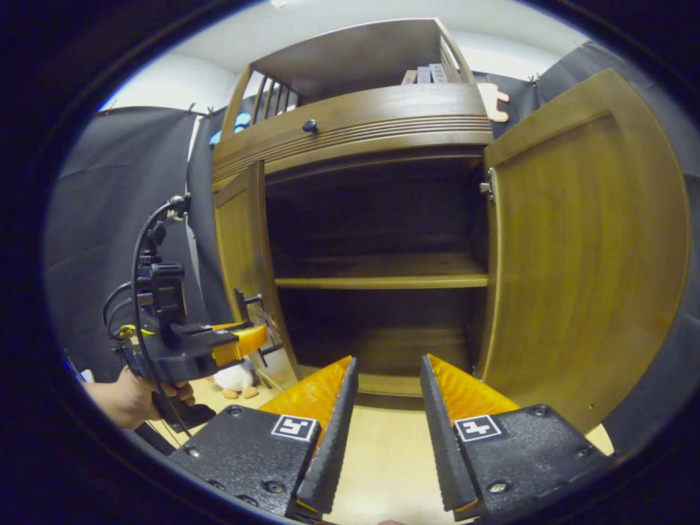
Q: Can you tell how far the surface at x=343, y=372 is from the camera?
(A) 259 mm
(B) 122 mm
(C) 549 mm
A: B
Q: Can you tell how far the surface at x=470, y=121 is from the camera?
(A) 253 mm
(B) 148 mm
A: A
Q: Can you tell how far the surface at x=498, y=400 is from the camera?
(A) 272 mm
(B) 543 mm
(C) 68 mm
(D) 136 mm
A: C
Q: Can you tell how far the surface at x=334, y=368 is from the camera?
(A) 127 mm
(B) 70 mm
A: A
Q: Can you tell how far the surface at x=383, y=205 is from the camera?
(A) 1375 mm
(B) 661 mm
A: B
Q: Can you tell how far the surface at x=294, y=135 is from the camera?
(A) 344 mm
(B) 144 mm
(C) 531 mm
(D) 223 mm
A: A
